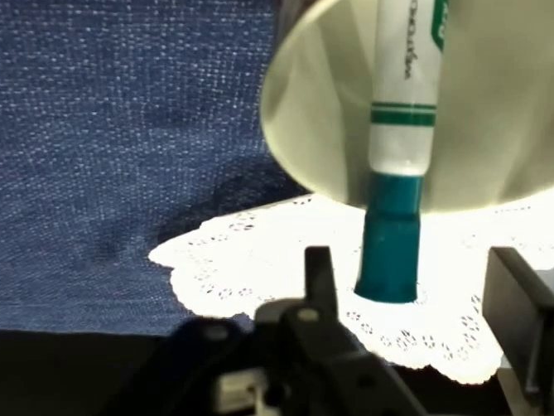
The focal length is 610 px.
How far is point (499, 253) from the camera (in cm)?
15.9
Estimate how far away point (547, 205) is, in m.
0.35
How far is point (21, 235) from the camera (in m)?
0.37
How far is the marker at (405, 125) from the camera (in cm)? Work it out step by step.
True span ≈ 1.6 cm
Opposite edges: (370, 123), (434, 128)
Span in the image = √((434 - 370)² + (128 - 123)²) = 64 px
Depth = focal length × true span / span in the image = 610 × 1.6 / 64 = 15.2 cm
